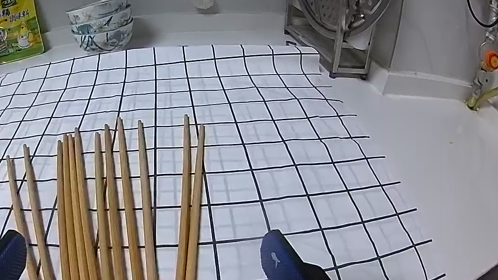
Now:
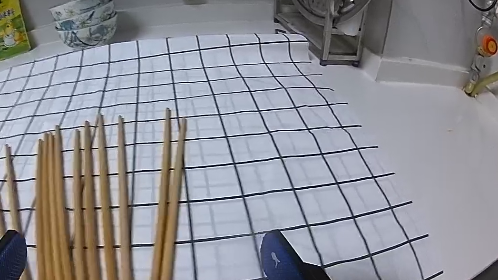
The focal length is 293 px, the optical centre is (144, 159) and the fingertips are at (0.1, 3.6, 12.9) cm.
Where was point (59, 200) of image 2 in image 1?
[81, 201]
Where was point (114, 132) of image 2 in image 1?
[134, 136]
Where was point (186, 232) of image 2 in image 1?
[208, 234]
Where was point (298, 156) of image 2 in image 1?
[311, 164]
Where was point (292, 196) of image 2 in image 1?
[306, 201]
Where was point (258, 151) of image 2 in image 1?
[273, 158]
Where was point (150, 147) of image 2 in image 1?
[170, 152]
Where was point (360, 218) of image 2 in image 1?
[369, 224]
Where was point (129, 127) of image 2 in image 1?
[148, 132]
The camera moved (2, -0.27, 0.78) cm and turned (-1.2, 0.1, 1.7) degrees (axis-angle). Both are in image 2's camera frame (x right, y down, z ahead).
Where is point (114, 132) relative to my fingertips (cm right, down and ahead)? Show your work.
Match in image 1: (134, 136)
Lens distortion: small
Corrected for the turn = (134, 136) rotated by (1.2, -0.1, -1.7) degrees = (133, 130)
Shift in x = 133 - 114 = 19 px
Pixels from centre = 133 - 144 = -11 px
Depth = (focal length * move right - pixels from centre * move ahead) / shift = (293 * 2 - (-11) * 0.78) / 19 = (586 - (-8.58)) / 19 = 594.58 / 19 = 31.3 cm
Right of the camera = (x - centre x) * depth / focal length = (114 - 144) * 31.3 / 293 = -3.2 cm
Down from the camera = (y - centre y) * depth / focal length = (132 - 159) * 31.3 / 293 = -2.9 cm
From the fingertips = (right, down, depth) - fingertips = (-3.2, -2.9, 31.3) - (0.1, 3.6, 12.9) = (-3.3, -6.5, 18.4) cm
Would the fingertips close on that exact spot? no
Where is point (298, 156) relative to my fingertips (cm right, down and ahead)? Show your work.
Match in image 1: (311, 164)
Lens distortion: too large to triangulate
Depth by eye ~ 25.3 cm
Right of the camera ~ 14.8 cm
Down from the camera ~ -0.3 cm
From the fingertips = (right, down, depth) - fingertips = (14.8, -0.3, 25.3) - (0.1, 3.6, 12.9) = (14.7, -3.9, 12.4) cm
Would the fingertips close on that exact spot? no
